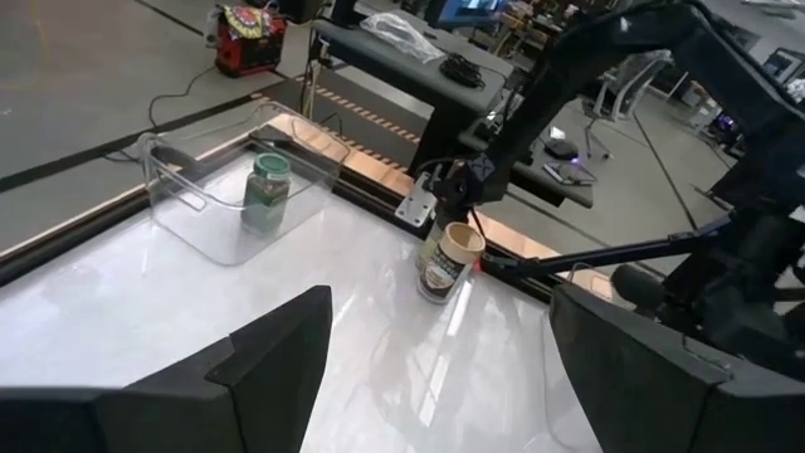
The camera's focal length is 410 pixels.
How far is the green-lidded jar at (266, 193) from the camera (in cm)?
54.3
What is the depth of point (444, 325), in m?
0.575
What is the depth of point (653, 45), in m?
0.420
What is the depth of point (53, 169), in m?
1.719
